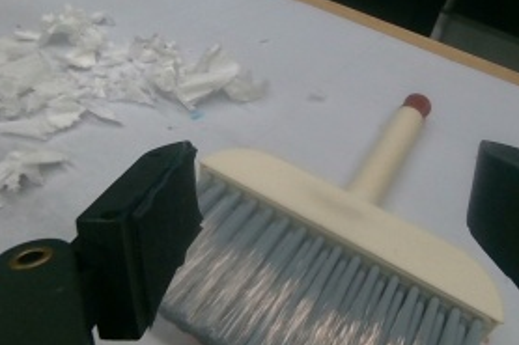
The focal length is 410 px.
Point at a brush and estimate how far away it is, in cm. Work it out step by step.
Location: (320, 289)
Edge pixels: (164, 316), (436, 236)
Apparent size = √((436 - 164)² + (316 - 236)²) = 284 px
Actual size ≈ 13.1 cm
Depth = focal length · actual size / apparent size = 410 · 13.1 / 284 = 18.9 cm
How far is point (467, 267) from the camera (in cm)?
19.1
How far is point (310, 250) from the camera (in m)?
0.19
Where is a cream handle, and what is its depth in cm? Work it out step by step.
Location: (370, 185)
Edge pixels: (380, 140), (406, 156)
Apparent size = √((406 - 380)² + (156 - 140)²) = 31 px
Actual size ≈ 2.0 cm
Depth = focal length · actual size / apparent size = 410 · 2.0 / 31 = 26.5 cm
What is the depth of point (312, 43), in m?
0.41
